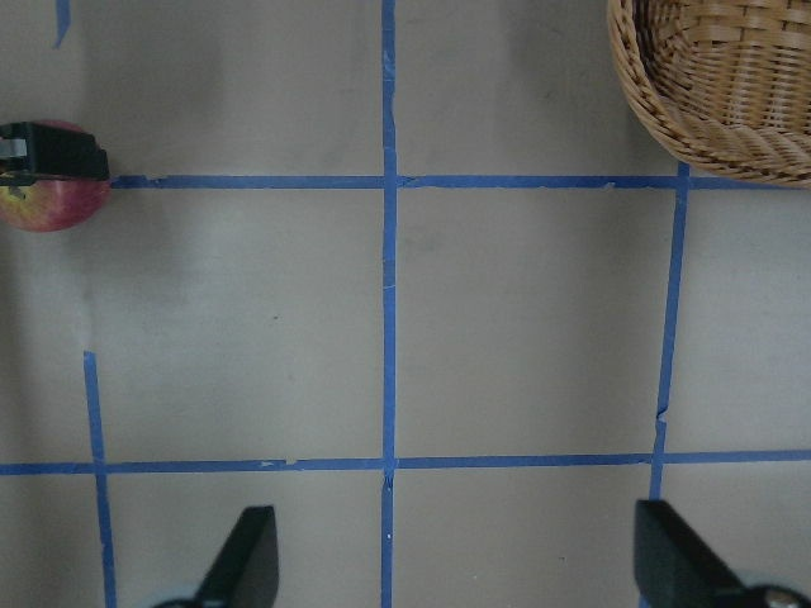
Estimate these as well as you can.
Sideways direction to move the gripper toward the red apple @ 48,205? Left
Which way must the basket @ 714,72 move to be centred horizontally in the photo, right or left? Left
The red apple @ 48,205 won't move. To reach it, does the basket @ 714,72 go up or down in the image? Down
